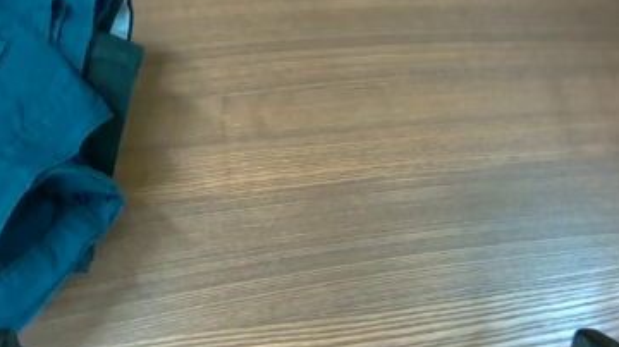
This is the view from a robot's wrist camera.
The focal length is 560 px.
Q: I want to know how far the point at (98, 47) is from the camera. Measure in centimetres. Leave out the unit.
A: 42.6
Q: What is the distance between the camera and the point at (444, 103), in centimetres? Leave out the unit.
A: 58.8
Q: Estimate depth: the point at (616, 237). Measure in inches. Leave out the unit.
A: 22.1
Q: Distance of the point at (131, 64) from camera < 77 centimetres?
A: Yes.
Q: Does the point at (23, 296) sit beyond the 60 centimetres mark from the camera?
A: No.
